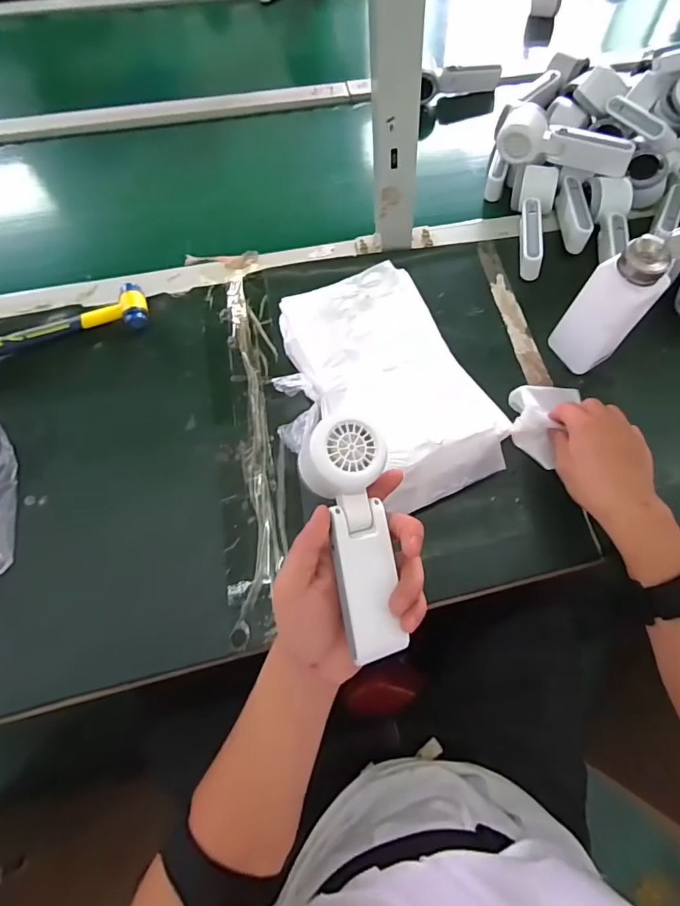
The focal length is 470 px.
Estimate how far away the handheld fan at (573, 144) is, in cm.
62.0
